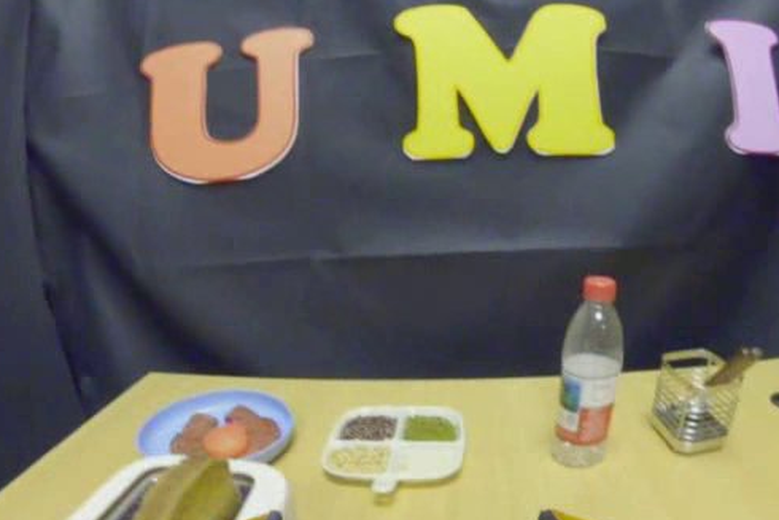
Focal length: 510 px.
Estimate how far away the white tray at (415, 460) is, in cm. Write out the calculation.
True size ≈ 15.6 cm
Edge pixels: (323, 450), (465, 450)
Size in the image = 465 - 323 = 142 px
Distance = focal length · true size / size in the image = 510 · 15.6 / 142 = 56.0 cm
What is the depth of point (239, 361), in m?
0.852
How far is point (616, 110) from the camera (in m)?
0.776
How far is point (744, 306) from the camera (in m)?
0.851
